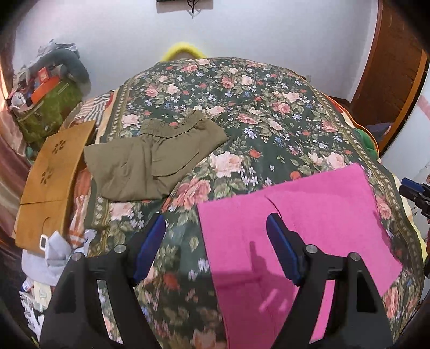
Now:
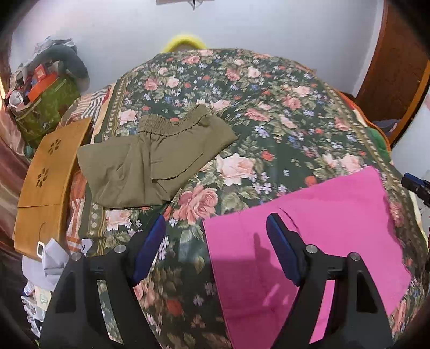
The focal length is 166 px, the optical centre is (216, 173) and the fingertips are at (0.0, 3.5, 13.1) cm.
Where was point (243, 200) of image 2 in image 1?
[232, 190]
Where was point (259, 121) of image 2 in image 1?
[249, 124]
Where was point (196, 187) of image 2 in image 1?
[192, 179]
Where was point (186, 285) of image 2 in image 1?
[182, 262]
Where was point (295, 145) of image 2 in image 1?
[281, 145]
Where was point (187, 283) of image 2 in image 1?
[183, 260]
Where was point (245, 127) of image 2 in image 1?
[236, 129]
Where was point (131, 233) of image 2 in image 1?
[132, 224]
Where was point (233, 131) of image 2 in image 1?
[226, 133]
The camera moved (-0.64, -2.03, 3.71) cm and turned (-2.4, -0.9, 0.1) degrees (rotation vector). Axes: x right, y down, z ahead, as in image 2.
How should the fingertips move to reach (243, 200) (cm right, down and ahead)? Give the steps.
In image 1: (232, 190)
Lens distortion: small
Corrected for the turn = (232, 190) rotated by (2.4, 0.9, -0.1) degrees = (235, 183)
Disparity in y = 183 - 200 = -17 px
Pixels from centre = 183 - 173 = 10 px
Depth = (focal length * move down - pixels from centre * move ahead) / disparity = (166 * (-2.03) - 10 * 3.71) / (-17) = (-336.98 - 37.1) / (-17) = -374.08 / (-17) = 22.0 cm
Right of the camera ≈ 3.7 cm
Down from the camera ≈ 3.7 cm
Offset = (right, down, depth) - fingertips = (3.7, 3.7, 22.0) - (0.0, 3.5, 13.1) = (3.7, 0.2, 8.9) cm
Between the fingers? no
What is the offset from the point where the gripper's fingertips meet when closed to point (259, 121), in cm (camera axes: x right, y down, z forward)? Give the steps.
In image 1: (249, 124)
Lens distortion: small
Corrected for the turn = (249, 124) rotated by (2.4, 0.9, -0.1) degrees = (252, 116)
Disparity in x = 252 - 259 = -7 px, too small to triangulate
Depth by eye ≈ 29.2 cm
Right of the camera ≈ 8.2 cm
Down from the camera ≈ -9.7 cm
Offset = (right, down, depth) - fingertips = (8.2, -9.7, 29.2) - (0.0, 3.5, 13.1) = (8.2, -13.2, 16.1) cm
Between the fingers? no
